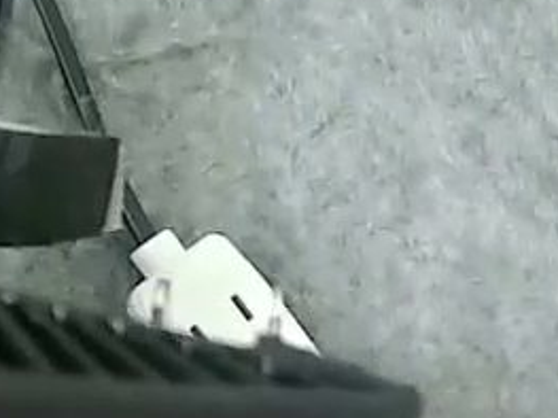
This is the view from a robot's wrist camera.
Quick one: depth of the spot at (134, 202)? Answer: ~236 mm.
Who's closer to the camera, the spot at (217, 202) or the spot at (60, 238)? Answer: The spot at (60, 238).
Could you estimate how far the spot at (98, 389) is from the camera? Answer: ~61 mm.
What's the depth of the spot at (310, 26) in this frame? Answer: ~255 mm.
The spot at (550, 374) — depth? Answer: ~253 mm.
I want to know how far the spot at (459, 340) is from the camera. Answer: ~249 mm.
